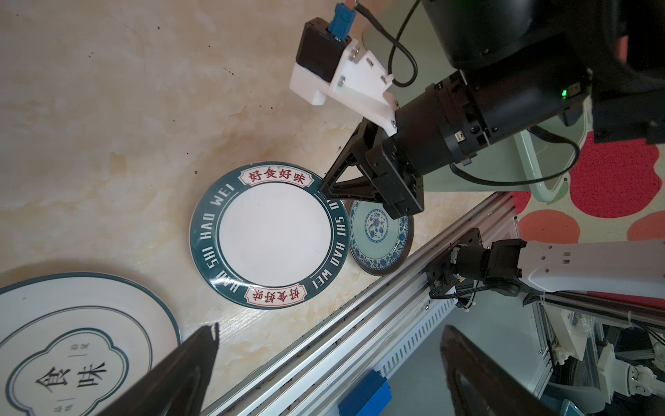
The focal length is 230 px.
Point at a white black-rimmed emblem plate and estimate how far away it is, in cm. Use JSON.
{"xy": [268, 234], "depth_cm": 28.9}
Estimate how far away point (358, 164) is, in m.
0.209
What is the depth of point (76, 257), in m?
0.220
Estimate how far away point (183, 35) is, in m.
0.272
